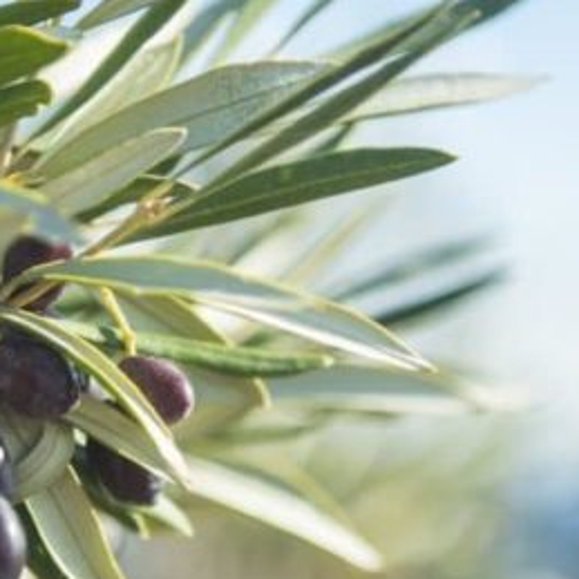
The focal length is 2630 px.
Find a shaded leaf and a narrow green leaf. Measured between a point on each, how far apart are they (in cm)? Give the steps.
Shaded leaf: at (298, 186), depth ~ 44.5 cm
Narrow green leaf: at (242, 300), depth ~ 41.4 cm
Gap in the image plane ~ 2.1 cm
Depth gap = 44.5 - 41.4 = 3.1 cm
Distance = sqrt(gap in the image plane**2 + depth gap**2) = sqrt(2.1**2 + 3.1**2) = 3.7 cm
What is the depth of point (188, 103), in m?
0.445
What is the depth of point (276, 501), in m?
0.527
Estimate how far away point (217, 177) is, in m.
0.435
